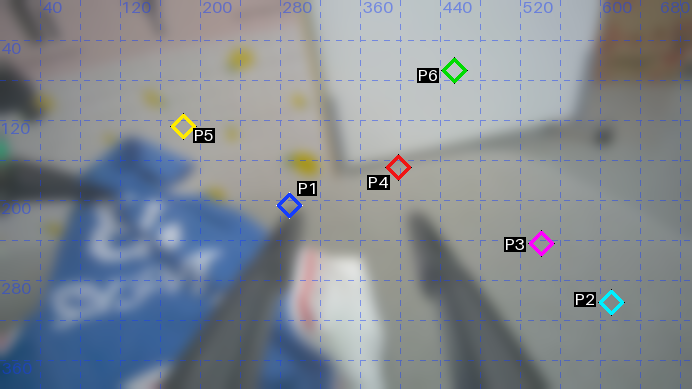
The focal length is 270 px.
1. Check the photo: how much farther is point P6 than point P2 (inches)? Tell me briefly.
by 29 in
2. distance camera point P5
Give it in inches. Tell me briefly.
That's 29 in.
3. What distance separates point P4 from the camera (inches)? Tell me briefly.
The depth is 17 in.
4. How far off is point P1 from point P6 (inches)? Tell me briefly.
Straight line: 34 in.
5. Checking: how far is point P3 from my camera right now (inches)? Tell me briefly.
Depth: 10 in.
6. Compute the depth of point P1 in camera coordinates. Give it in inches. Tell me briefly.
About 14 in from the camera.
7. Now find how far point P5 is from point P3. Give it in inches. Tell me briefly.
~33 in
